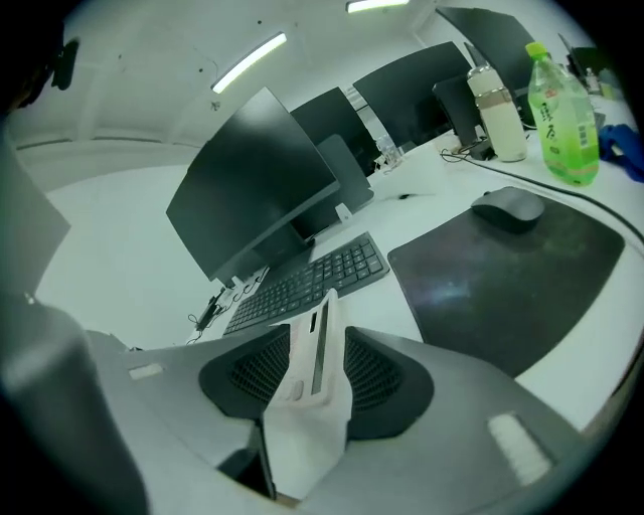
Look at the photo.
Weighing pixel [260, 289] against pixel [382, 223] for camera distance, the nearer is pixel [382, 223].
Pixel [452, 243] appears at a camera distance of 160 mm.
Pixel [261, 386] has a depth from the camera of 75 mm.
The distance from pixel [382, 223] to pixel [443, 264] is 188 mm.
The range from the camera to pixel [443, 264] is 150 mm.
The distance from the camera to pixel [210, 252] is 421 mm.
